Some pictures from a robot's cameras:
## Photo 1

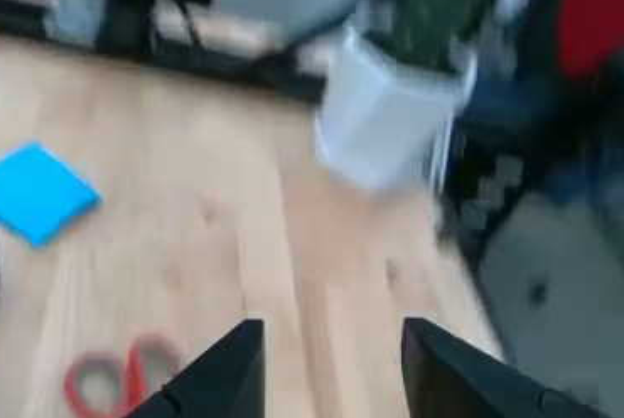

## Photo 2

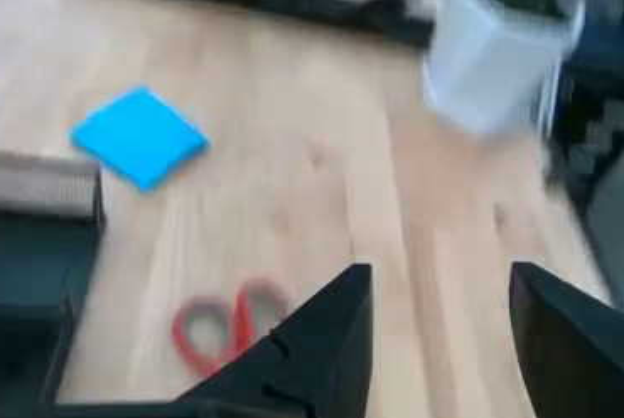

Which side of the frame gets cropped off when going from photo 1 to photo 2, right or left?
right
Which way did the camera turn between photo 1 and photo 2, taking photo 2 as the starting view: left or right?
right
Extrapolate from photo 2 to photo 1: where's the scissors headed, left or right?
left
